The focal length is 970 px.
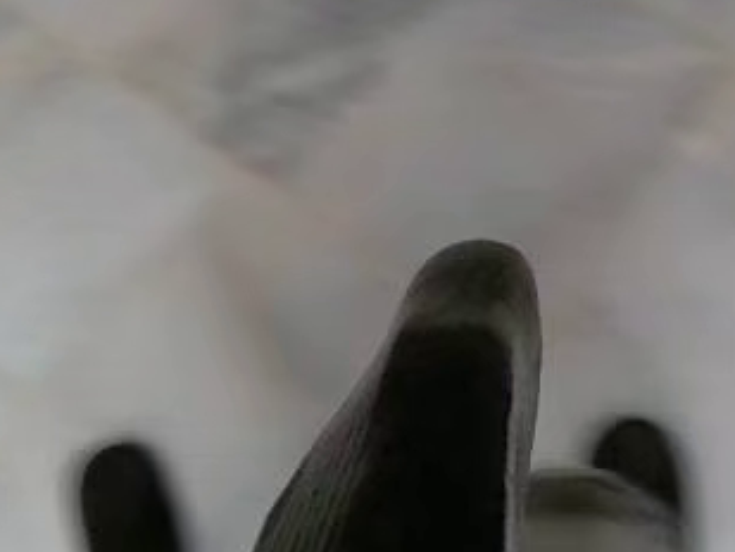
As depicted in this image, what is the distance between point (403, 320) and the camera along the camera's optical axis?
0.08 meters

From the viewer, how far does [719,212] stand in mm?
599

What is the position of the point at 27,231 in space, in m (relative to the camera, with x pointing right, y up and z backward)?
(-0.260, 0.035, -0.788)

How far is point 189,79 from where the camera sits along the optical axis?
75.1 cm

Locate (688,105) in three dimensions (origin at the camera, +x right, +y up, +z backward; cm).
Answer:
(21.7, 11.4, -62.0)

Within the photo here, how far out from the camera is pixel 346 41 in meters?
0.71

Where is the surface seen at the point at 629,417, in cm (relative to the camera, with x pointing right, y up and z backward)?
(16.7, -9.1, -60.2)

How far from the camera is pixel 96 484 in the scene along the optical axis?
23.71 inches

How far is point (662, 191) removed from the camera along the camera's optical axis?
61.4 cm

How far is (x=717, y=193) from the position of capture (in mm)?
602

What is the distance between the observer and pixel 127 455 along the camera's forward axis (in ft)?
2.07

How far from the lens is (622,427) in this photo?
0.61m
